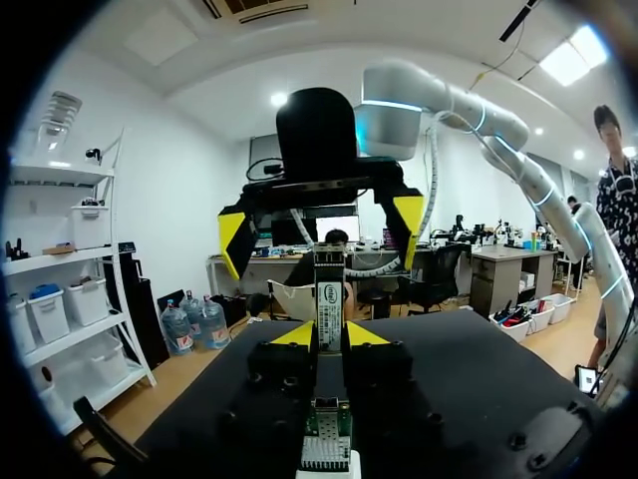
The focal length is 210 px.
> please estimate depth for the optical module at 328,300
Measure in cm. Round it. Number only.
10
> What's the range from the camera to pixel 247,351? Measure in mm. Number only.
407
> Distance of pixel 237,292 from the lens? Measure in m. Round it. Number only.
3.09
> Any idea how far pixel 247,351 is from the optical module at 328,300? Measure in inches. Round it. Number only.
16
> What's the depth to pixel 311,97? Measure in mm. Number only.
145
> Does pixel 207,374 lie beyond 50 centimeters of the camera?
No
